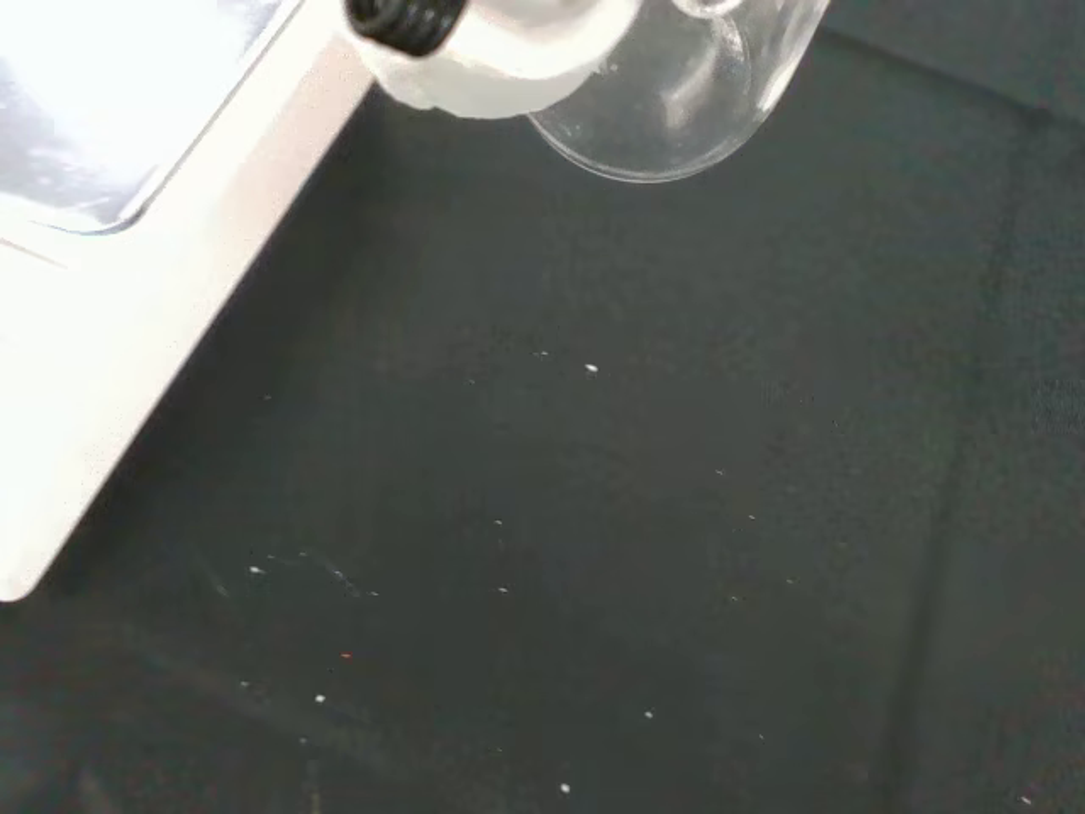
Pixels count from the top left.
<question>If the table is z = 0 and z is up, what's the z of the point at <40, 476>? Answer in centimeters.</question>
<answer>roughly 4.7cm</answer>
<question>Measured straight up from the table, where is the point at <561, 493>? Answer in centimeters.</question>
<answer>roughly 0.0cm</answer>
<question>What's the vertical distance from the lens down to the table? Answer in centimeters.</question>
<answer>roughly 32.4cm</answer>
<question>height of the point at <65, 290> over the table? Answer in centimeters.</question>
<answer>roughly 6.3cm</answer>
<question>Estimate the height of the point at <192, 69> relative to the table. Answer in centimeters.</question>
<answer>roughly 7.4cm</answer>
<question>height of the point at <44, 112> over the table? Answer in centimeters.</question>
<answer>roughly 7.6cm</answer>
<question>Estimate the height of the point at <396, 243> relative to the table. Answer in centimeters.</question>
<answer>roughly 0.0cm</answer>
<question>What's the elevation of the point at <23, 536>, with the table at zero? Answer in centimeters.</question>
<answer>roughly 3.8cm</answer>
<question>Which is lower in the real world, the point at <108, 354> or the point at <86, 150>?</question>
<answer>the point at <108, 354></answer>
